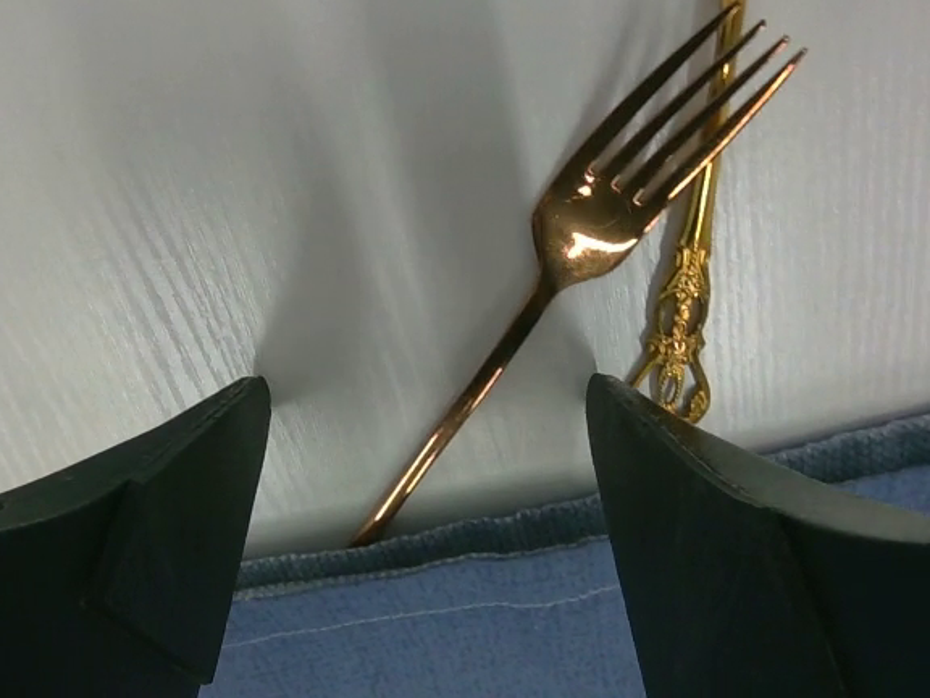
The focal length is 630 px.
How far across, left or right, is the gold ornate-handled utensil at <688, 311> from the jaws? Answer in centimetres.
right 5.7

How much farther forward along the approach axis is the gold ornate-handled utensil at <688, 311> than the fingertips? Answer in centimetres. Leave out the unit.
0.7

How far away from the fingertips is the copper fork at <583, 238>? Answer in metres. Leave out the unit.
0.051

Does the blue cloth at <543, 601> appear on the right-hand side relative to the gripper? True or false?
true

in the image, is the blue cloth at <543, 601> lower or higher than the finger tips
lower

